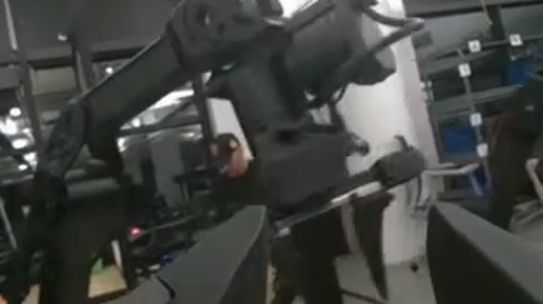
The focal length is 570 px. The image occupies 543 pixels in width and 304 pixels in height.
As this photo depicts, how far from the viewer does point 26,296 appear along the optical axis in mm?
1898

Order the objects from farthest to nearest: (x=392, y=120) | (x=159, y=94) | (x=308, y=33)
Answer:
1. (x=392, y=120)
2. (x=159, y=94)
3. (x=308, y=33)

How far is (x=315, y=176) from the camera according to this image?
0.41 metres

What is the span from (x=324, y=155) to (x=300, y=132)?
33mm

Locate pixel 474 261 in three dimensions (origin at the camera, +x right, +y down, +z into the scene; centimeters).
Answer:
(3.0, 1.6, 8.4)

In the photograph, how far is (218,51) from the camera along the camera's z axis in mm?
448

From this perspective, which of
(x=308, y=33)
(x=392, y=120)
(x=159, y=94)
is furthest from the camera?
(x=392, y=120)

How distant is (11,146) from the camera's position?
4.44 m

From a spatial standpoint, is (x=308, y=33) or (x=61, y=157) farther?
(x=61, y=157)

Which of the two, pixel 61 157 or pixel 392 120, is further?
pixel 392 120

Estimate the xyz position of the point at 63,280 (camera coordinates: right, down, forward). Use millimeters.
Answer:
(-205, 127, 574)

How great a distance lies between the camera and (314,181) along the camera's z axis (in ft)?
1.35

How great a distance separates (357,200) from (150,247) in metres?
1.94

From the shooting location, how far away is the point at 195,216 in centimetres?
231.4

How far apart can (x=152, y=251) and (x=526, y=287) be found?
7.465ft

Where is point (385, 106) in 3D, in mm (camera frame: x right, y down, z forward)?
(988, -393, 4813)

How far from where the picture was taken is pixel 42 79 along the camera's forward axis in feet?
15.10

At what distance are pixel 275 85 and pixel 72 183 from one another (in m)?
0.23

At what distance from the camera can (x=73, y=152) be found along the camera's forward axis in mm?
547

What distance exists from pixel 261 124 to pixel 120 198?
22.1 centimetres

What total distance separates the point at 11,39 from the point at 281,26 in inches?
186.03

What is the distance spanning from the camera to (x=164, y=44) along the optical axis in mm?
485
